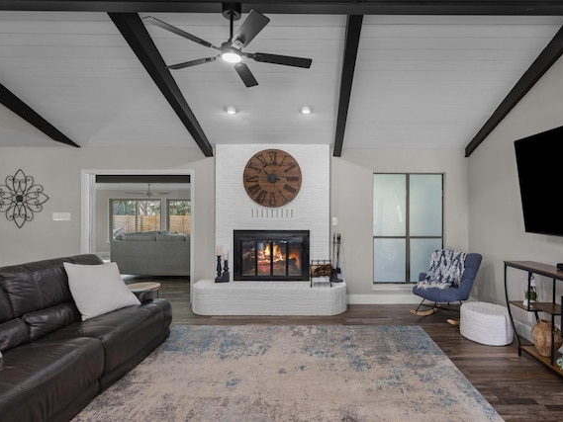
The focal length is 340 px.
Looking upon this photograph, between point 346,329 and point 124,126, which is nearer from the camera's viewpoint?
point 346,329

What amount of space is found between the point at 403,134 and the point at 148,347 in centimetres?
390

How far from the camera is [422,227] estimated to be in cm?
508

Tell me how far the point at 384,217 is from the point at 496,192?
1.51 meters

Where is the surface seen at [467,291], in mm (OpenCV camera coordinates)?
(2199, 947, 3959)

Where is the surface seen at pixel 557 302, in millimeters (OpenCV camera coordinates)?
(2558, 852, 3099)

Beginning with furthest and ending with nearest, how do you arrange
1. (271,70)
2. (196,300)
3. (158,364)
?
(196,300), (271,70), (158,364)

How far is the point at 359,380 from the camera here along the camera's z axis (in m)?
2.55

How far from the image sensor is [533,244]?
11.1ft

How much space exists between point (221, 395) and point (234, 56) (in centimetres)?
240

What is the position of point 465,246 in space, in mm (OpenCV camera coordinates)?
(2662, 515, 4843)

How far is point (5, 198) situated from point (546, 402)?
663cm

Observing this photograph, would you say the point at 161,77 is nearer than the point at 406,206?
Yes

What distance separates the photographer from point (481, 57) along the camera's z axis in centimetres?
317

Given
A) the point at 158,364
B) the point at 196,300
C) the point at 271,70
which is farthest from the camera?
the point at 196,300

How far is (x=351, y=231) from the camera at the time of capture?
16.0ft

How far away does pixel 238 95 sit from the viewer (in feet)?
12.4

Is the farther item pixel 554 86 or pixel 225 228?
pixel 225 228

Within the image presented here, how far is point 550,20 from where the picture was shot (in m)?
2.79

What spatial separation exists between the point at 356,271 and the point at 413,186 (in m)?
1.56

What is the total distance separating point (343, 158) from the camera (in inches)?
192

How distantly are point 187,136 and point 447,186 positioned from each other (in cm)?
377

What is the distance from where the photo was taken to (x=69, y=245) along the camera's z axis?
501cm
